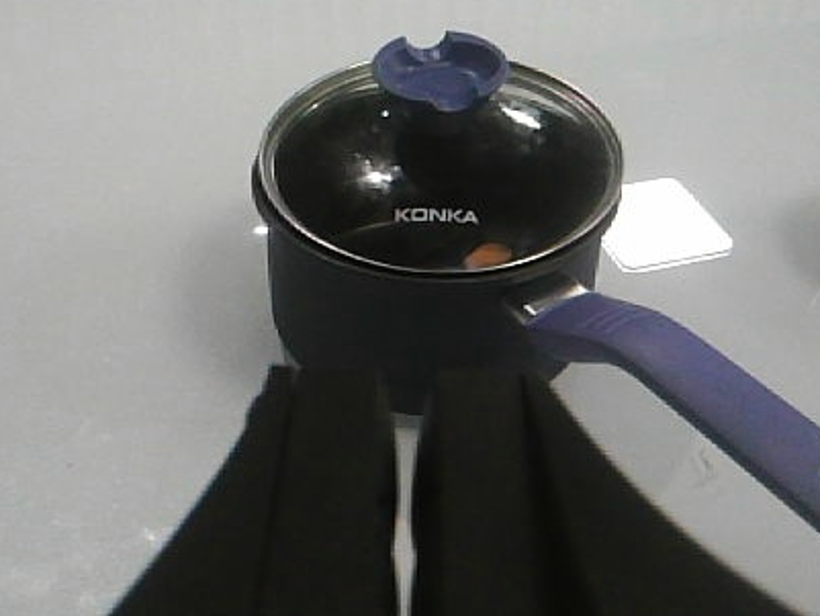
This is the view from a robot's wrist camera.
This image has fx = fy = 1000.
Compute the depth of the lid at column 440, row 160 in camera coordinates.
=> 43.5 centimetres, roughly.
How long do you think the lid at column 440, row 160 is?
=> 16.6 centimetres.
